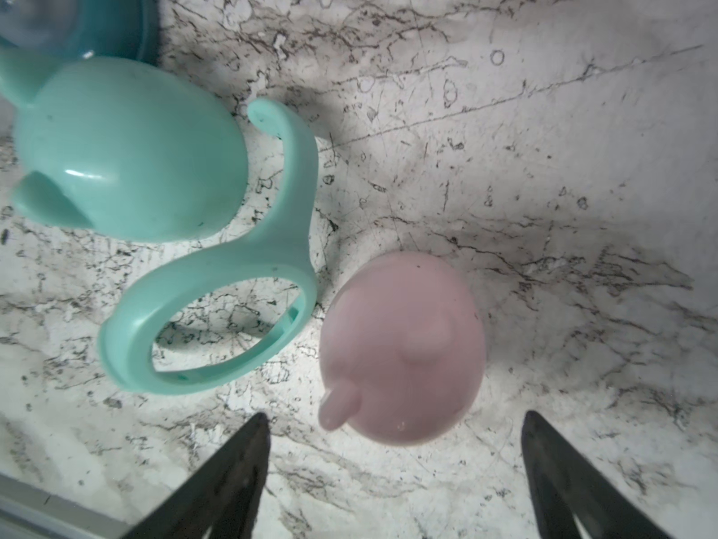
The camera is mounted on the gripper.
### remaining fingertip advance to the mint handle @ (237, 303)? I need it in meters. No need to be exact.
0.06 m

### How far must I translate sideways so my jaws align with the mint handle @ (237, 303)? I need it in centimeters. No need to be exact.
left by 8 cm

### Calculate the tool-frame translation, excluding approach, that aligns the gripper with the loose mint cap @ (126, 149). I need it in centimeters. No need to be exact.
left by 9 cm, up by 7 cm

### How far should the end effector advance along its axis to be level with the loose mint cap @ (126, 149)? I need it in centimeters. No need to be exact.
4 cm

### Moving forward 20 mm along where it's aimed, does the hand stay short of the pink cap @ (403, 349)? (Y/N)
N

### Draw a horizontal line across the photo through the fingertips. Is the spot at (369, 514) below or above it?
below

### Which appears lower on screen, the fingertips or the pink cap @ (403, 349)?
the fingertips

